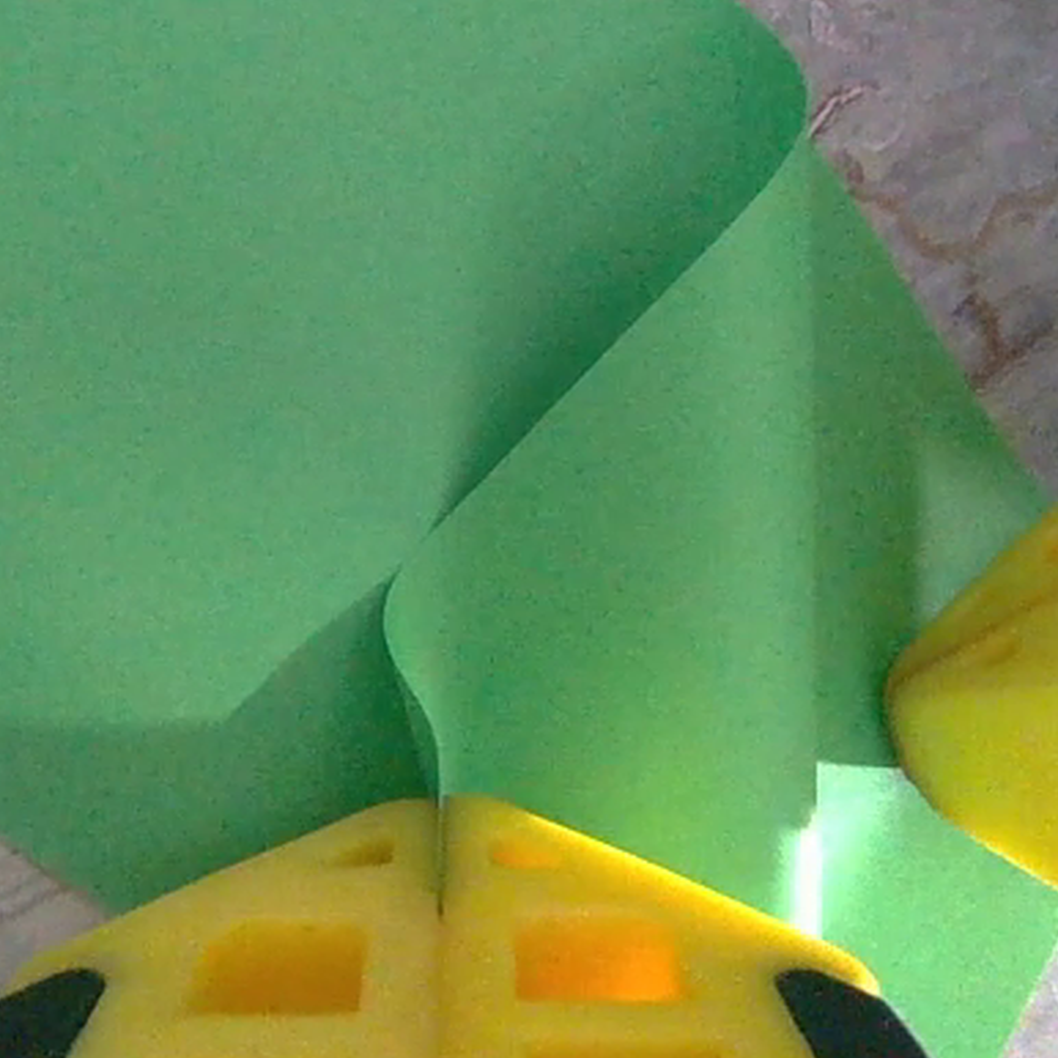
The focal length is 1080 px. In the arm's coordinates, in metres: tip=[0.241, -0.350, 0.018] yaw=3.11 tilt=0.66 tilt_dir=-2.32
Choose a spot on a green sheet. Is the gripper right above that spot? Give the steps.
Green sheet: at (80, 217)
Going straight down, the gripper lands at: (422, 856)
Offset right in the picture ≈ -0.031 m
Offset up in the picture ≈ 0.053 m
Picture right, in the arm's axes = (cos(yaw), sin(yaw)) = (cos(3.11), sin(3.11)) = (-1.000, 0.032)
Picture up, in the arm's axes = (-sin(yaw), cos(yaw)) = (-0.032, -1.000)
Move = offset right * picture right + offset up * picture up = -0.031 * (-1.000, 0.032) + 0.053 * (-0.032, -1.000) = (0.029, -0.054) m
Target = tip + move = (0.241, -0.350) + (0.029, -0.054) = (0.270, -0.404) m
Length of the move = sqrt(0.029^2 + (-0.054)^2) = 0.061 m
Lined up (within 0.02 m)? 0.061 >= 0.02, so no
